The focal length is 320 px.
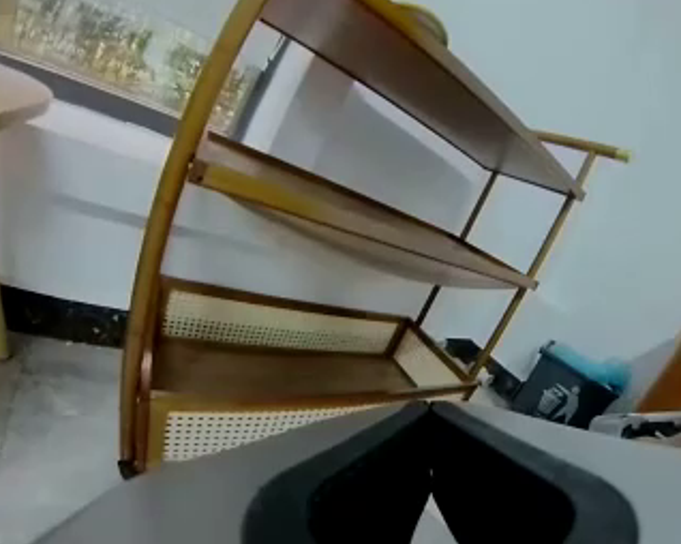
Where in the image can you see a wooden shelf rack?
[360, 200]

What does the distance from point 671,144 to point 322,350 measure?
1359 millimetres

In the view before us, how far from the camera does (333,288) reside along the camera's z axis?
80.1cm

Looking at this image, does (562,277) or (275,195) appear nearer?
(275,195)

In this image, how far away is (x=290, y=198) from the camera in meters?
0.31

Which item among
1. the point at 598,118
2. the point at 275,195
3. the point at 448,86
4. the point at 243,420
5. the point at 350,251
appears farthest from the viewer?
the point at 598,118

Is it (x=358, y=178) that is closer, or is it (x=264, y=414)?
(x=264, y=414)

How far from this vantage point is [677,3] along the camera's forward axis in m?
0.59

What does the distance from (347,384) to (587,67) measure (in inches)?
50.06

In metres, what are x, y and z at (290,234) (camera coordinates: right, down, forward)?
(-0.104, -0.076, 0.677)

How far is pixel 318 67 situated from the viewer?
1.701 ft

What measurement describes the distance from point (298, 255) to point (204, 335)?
0.26 m

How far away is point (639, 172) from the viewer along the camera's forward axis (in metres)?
0.80

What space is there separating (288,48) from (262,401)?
69.2 cm

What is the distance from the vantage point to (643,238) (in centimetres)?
77.9

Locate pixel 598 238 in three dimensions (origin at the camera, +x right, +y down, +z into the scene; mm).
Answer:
(910, -108, 908)

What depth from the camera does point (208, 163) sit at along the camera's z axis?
0.28 meters

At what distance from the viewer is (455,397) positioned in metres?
0.66
